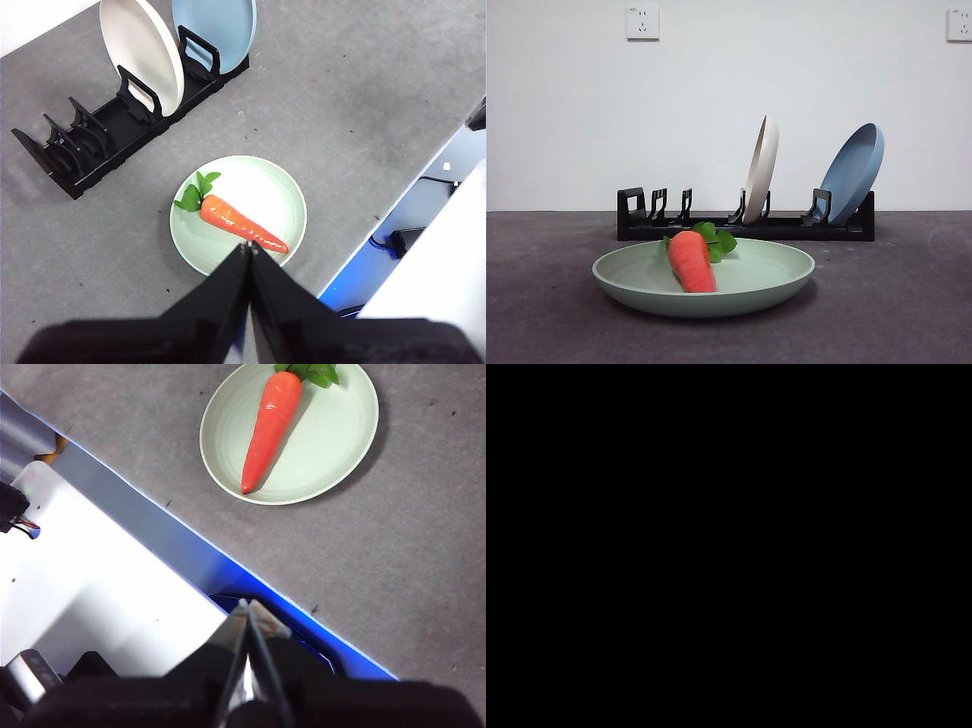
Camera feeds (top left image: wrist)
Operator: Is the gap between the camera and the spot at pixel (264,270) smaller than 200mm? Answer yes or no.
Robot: Yes
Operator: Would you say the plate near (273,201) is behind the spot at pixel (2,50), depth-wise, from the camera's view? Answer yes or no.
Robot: No
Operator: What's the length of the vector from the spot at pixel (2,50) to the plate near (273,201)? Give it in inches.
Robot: 26in
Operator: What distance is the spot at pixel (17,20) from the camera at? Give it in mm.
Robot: 717mm
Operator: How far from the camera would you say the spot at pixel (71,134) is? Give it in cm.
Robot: 60cm
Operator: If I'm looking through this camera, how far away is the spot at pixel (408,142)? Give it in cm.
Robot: 59cm
